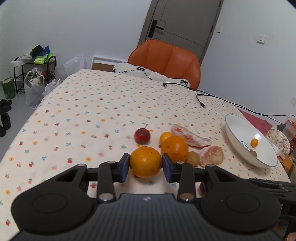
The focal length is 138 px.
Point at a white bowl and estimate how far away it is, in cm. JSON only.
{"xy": [238, 129], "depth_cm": 34.9}
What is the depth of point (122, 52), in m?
1.467
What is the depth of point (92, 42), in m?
1.318
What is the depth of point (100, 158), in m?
0.172
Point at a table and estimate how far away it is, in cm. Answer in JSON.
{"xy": [92, 103], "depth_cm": 26.8}
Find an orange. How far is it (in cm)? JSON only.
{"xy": [145, 162], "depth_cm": 13.7}
